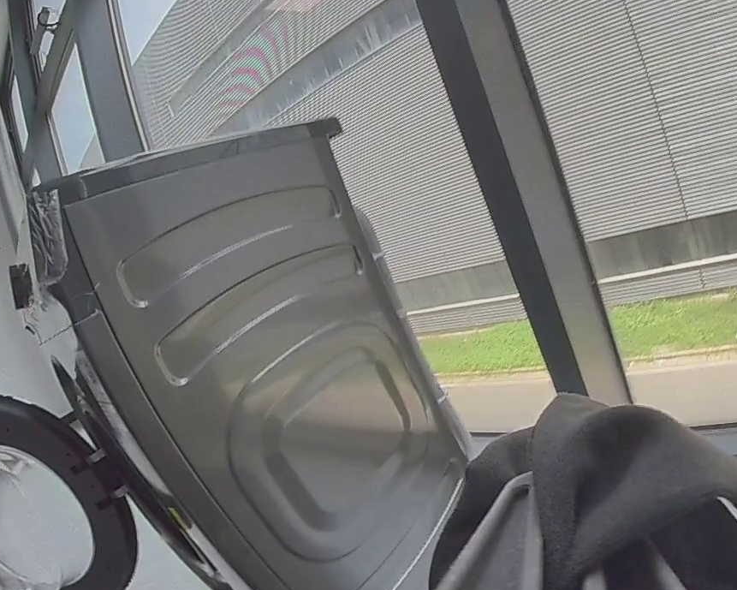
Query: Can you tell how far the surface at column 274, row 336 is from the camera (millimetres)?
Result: ~538 mm
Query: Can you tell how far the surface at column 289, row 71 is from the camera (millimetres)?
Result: ~1033 mm
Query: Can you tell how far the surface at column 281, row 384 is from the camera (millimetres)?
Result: ~534 mm
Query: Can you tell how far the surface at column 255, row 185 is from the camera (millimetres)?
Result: ~545 mm
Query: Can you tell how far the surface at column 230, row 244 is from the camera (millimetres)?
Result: ~517 mm
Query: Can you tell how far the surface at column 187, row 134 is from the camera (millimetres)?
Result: ~1477 mm
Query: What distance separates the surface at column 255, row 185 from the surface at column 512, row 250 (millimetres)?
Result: ~375 mm
